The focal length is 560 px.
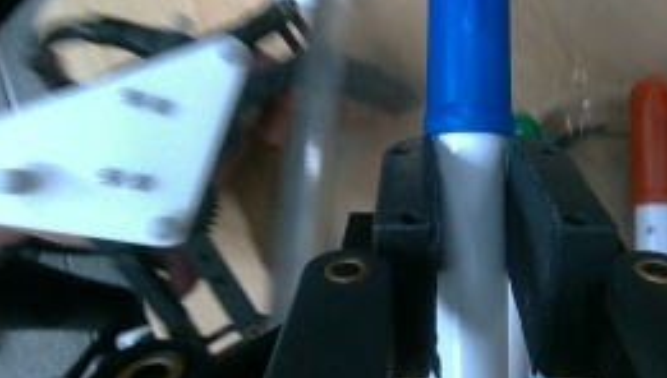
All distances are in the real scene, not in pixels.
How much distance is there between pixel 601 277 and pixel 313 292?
0.126 ft

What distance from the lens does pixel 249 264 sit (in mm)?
286

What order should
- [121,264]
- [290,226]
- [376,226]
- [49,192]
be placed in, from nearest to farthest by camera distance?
[376,226] < [290,226] < [49,192] < [121,264]

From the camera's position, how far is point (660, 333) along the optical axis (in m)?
0.057

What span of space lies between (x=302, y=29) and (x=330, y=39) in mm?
108

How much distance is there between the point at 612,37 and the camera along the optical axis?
0.209 metres

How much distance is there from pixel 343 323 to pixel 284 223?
0.060 m

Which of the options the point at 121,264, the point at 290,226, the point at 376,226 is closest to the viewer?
the point at 376,226

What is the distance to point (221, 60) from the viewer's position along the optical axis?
0.163 meters

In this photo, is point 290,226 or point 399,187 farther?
point 290,226

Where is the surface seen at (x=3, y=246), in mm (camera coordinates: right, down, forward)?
(-177, 31, 333)

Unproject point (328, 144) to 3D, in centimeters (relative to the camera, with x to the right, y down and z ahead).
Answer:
(-0.1, -1.0, 12.3)

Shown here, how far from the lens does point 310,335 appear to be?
63 mm

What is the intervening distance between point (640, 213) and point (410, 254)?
14.0 centimetres

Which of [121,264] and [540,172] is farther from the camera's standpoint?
[121,264]

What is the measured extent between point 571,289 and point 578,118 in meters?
0.160

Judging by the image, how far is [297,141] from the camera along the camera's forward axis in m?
0.124

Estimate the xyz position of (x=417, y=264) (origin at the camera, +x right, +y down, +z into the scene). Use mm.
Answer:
(12, 10, 77)

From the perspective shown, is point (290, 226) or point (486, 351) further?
point (290, 226)

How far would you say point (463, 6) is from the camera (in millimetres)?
101

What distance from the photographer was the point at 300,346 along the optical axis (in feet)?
0.201

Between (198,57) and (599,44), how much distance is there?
15.6 cm

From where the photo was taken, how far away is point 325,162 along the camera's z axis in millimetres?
122
